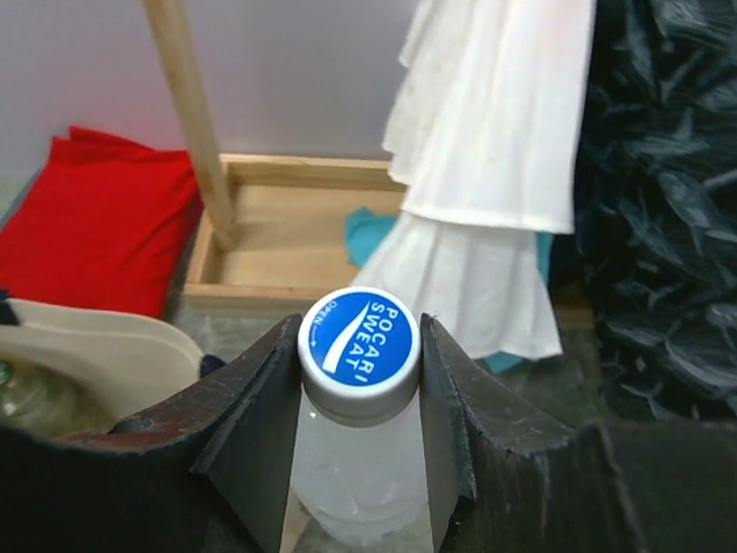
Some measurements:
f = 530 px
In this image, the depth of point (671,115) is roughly 44.1 centimetres.
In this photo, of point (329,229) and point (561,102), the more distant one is point (329,229).
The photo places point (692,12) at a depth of 39.7 centimetres.
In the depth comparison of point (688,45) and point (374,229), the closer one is point (688,45).
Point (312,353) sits 12.9 centimetres from the camera.
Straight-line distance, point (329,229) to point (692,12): 48.9 centimetres.
